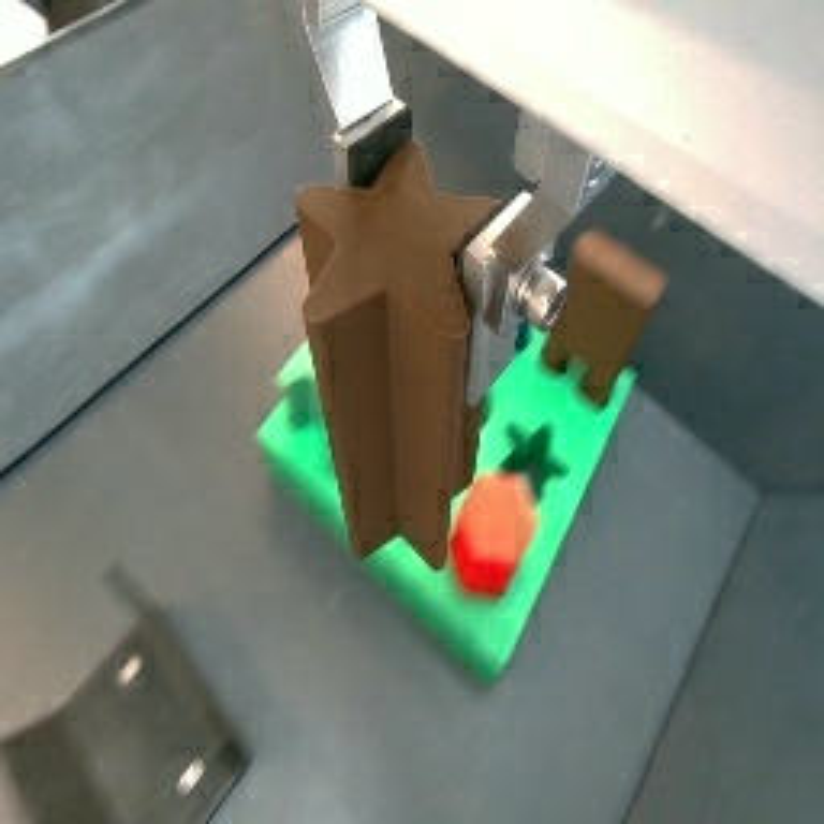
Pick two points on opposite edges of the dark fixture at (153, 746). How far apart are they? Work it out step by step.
Actual span ≈ 12.7 cm
Endpoints: (73, 695), (227, 794)
Span in pixels = √((227 - 73)² + (794 - 695)²) = 183 px
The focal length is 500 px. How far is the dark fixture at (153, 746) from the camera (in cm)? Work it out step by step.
Depth = focal length · actual span / span in pixels = 500 · 12.7 / 183 = 34.7 cm
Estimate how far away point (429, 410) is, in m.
0.121
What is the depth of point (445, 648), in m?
0.388
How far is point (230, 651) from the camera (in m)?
0.382
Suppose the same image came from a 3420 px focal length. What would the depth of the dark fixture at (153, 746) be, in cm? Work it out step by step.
Depth = focal length · actual span / span in pixels = 3420 · 12.7 / 183 = 237.3 cm
